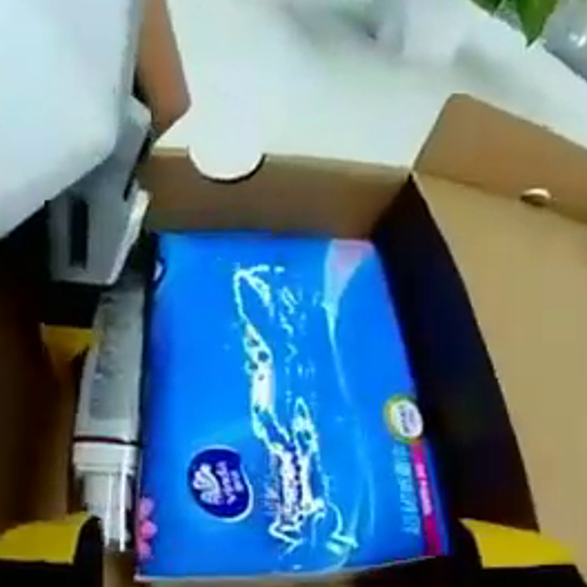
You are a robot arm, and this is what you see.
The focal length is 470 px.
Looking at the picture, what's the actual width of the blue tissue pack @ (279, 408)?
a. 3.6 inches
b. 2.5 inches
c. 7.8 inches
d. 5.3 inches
a

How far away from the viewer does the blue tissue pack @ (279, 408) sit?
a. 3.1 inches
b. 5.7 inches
b

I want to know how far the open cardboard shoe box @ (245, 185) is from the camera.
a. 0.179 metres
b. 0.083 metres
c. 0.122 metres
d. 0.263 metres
a

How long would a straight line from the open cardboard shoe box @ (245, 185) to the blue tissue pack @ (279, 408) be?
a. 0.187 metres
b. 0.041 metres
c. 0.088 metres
c

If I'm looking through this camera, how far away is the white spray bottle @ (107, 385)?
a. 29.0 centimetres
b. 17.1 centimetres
b

